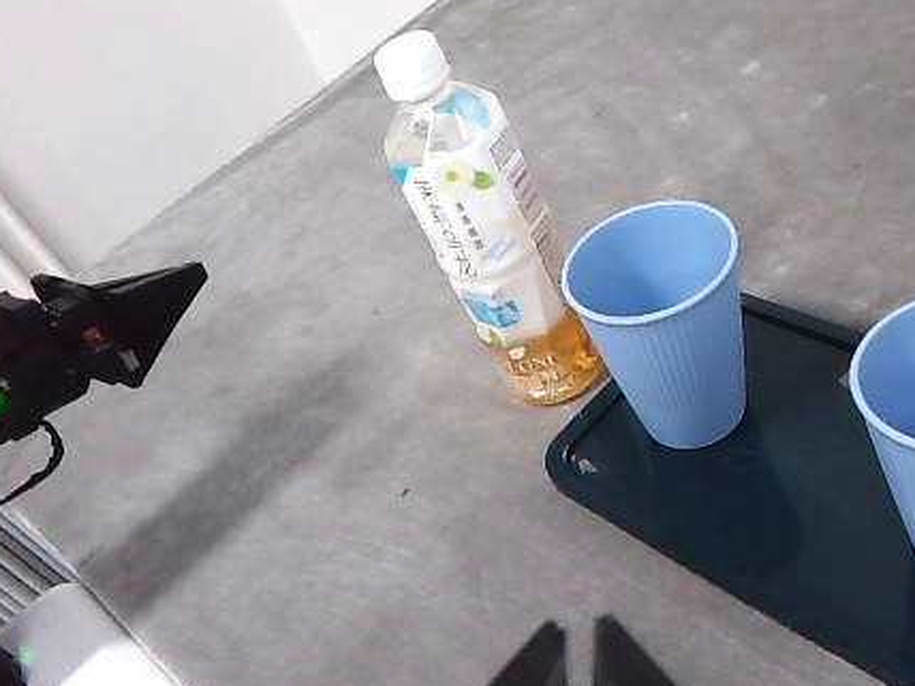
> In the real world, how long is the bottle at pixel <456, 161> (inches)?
8.3 in
